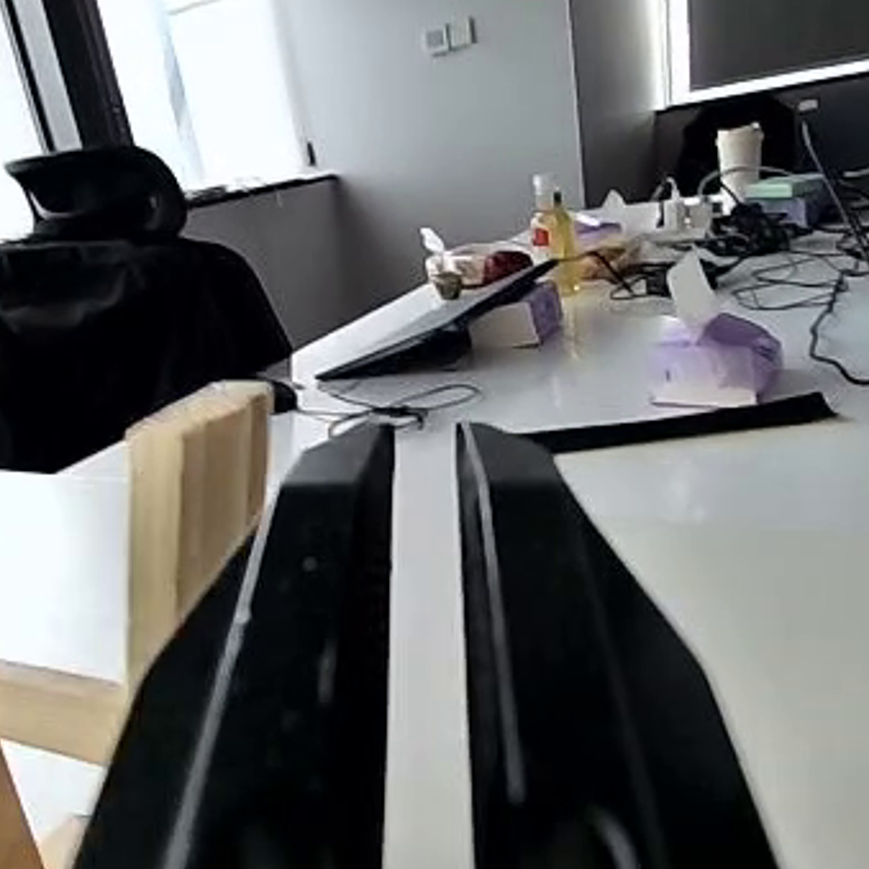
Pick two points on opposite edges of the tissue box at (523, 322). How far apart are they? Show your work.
Physical span ~ 12.5 cm
Edges: (480, 347), (561, 302)
Apparent span = sqrt((561 - 480)**2 + (347 - 302)**2) = 93 px
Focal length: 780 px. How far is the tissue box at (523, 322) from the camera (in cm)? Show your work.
Depth = focal length * physical span / apparent span = 780 * 12.5 / 93 = 104.8 cm
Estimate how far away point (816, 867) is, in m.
0.291
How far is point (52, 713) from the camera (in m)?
0.251
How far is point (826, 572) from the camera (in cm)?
45.3
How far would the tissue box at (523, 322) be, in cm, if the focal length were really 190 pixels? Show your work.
Depth = focal length * physical span / apparent span = 190 * 12.5 / 93 = 25.5 cm
